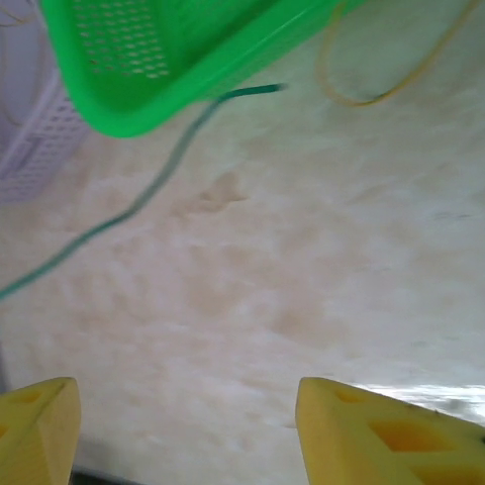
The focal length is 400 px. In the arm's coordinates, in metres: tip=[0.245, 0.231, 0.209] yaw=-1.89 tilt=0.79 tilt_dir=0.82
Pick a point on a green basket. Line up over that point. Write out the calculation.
Green basket: at (137, 60)
Spot straight below the gripper: (409, 267)
Gap right in the image ≈ -0.189 m
Gap up in the image ≈ 0.147 m
Image right, in the arm's axes = (cos(yaw), sin(yaw)) = (cos(-1.89), sin(-1.89)) = (-0.314, -0.949)
Image up, in the arm's axes = (-sin(yaw), cos(yaw)) = (0.949, -0.314)
Move = gap right × image right + gap up × image up = -0.189 × (-0.314, -0.949) + 0.147 × (0.949, -0.314) = (0.199, 0.133) m
Goal = tip + move = (0.245, 0.231) + (0.199, 0.133) = (0.444, 0.364) m
Distance to move = √(0.199² + 0.133²) = 0.239 m
Lined up before moving (within 0.02 m)? 0.239 ≥ 0.02, so no
